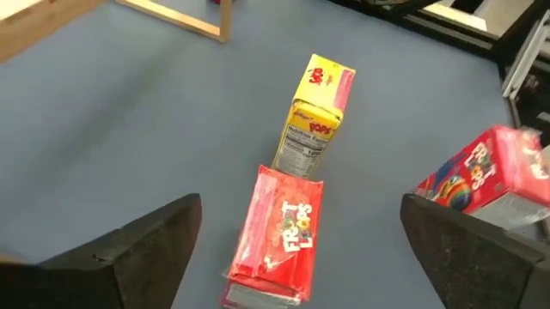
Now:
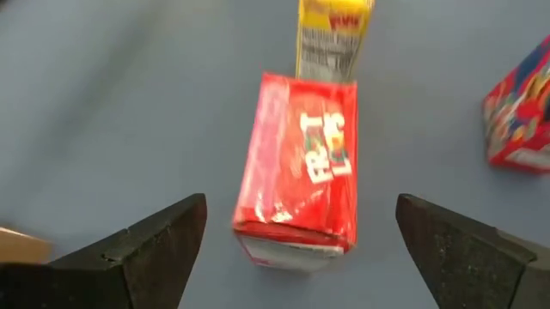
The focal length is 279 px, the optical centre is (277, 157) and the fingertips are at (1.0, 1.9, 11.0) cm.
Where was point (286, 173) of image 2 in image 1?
[268, 243]
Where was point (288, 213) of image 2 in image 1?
[267, 271]
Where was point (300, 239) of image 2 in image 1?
[272, 290]
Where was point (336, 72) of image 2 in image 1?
[308, 157]
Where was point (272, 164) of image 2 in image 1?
[260, 235]
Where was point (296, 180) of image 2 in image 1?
[274, 248]
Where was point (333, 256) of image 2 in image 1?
[291, 304]
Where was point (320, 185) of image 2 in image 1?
[290, 254]
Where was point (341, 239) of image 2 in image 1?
[300, 293]
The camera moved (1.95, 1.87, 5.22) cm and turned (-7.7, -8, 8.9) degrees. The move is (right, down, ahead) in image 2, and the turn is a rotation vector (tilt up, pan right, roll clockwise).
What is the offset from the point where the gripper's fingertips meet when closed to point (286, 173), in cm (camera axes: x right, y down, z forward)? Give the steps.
Same point in image 1: (268, 243)
Lens distortion: small
Without the rotation = (268, 243) rotated by (7.7, 8, -8.9) degrees = (317, 201)
Shift in x = 317 - 286 = 31 px
Pixels from centre = 317 - 277 = 40 px
Depth = (focal length * move right - pixels from centre * move ahead) / shift = (279 * 1.95 - 40 * 5.22) / 31 = (544.05 - 208.8) / 31 = 335.25 / 31 = 10.8 cm
Right of the camera = (x - centre x) * depth / focal length = (286 - 277) * 10.8 / 279 = 0.3 cm
Down from the camera = (y - centre y) * depth / focal length = (173 - 157) * 10.8 / 279 = 0.6 cm
From the fingertips = (right, down, depth) - fingertips = (0.3, 0.6, 10.8) - (1.0, 1.9, 11.0) = (-0.7, -1.3, -0.2) cm
Between the fingers? maybe
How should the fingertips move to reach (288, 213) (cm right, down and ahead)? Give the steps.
Same point in image 1: (267, 271)
Lens distortion: small
Without the rotation = (267, 271) rotated by (7.7, 8, -8.9) degrees = (320, 227)
Shift in x = 320 - 288 = 32 px
Pixels from centre = 320 - 277 = 43 px
Depth = (focal length * move right - pixels from centre * move ahead) / shift = (279 * 1.95 - 43 * 5.22) / 32 = (544.05 - 224.46) / 32 = 319.59 / 32 = 10.0 cm
Right of the camera = (x - centre x) * depth / focal length = (288 - 277) * 10.0 / 279 = 0.4 cm
Down from the camera = (y - centre y) * depth / focal length = (213 - 157) * 10.0 / 279 = 2.0 cm
From the fingertips = (right, down, depth) - fingertips = (0.4, 2.0, 10.0) - (1.0, 1.9, 11.0) = (-0.6, 0.1, -1.0) cm
Between the fingers? yes
